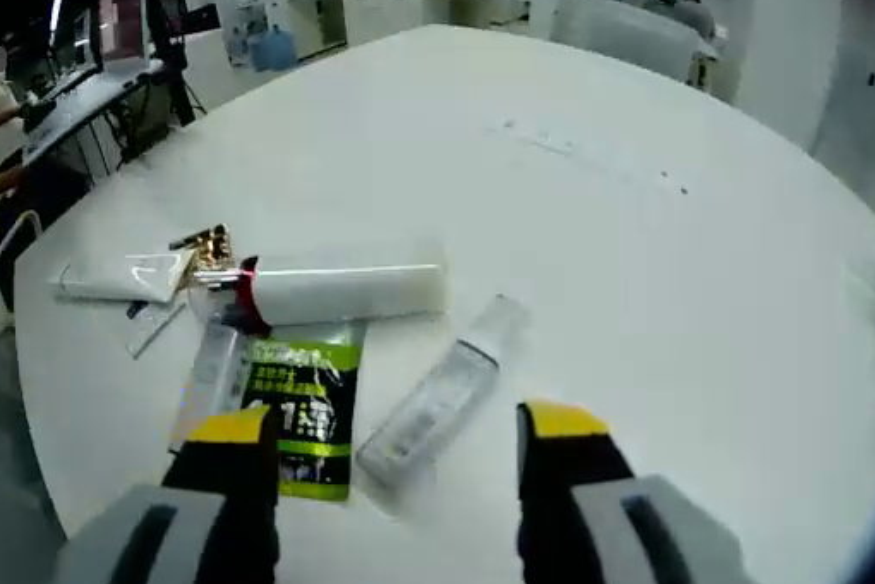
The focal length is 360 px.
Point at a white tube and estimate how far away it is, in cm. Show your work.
Pixel: (371, 280)
Endpoints: (253, 291), (444, 275)
Size in pixels = sqrt((444 - 253)**2 + (291 - 275)**2) = 192 px
Actual size ~ 11.4 cm
Distance = focal length * actual size / size in pixels = 360 * 11.4 / 192 = 21.4 cm
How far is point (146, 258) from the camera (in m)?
0.27
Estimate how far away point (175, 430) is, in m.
0.15
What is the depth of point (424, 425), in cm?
14.9
